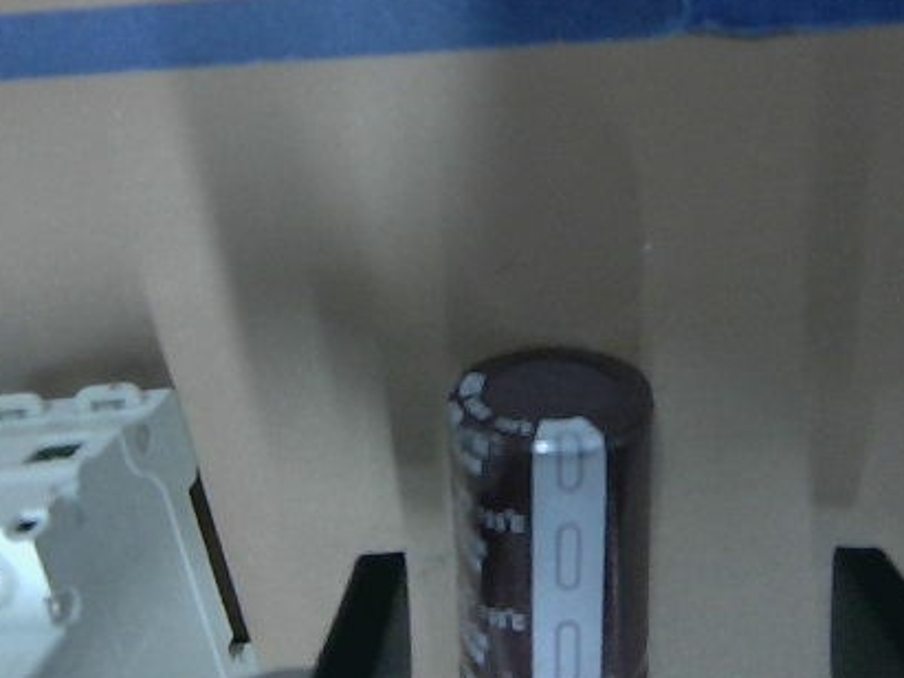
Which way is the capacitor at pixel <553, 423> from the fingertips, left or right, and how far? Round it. Left by 1 centimeter
